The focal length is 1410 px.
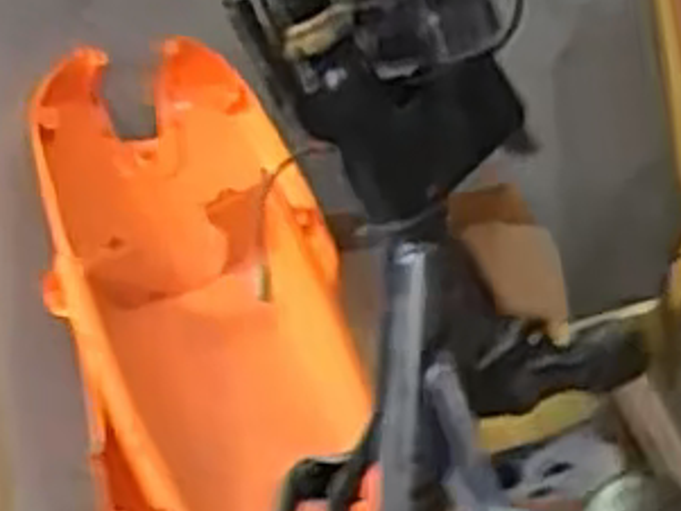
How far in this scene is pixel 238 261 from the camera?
1480 millimetres

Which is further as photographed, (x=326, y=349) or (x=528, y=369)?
(x=326, y=349)

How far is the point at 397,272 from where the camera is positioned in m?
0.88

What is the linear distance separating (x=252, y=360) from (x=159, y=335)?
0.338 ft

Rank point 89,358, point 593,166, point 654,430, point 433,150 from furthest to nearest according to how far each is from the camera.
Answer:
point 593,166
point 89,358
point 654,430
point 433,150

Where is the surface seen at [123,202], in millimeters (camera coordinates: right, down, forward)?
(-242, -59, 1558)

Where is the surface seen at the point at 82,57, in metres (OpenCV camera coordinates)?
(-0.285, -0.219, 1.539)

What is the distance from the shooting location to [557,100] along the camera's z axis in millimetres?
1770

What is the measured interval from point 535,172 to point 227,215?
0.47 m

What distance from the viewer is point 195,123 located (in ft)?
5.30

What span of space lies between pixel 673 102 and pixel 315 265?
1.774 feet

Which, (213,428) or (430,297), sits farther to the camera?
(213,428)

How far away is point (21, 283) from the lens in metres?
1.70

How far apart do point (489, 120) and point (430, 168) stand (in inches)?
1.82

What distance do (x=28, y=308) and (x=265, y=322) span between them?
361 millimetres

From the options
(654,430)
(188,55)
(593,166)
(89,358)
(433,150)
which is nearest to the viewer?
(433,150)

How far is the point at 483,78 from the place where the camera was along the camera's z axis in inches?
33.30

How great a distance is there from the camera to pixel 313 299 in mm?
1463

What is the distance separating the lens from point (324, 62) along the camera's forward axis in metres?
0.83

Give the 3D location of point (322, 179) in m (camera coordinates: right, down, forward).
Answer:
(-0.021, -0.087, 1.612)

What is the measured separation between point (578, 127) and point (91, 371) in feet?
2.24

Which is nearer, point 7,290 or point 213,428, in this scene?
point 213,428

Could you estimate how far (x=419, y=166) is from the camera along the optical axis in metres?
0.87
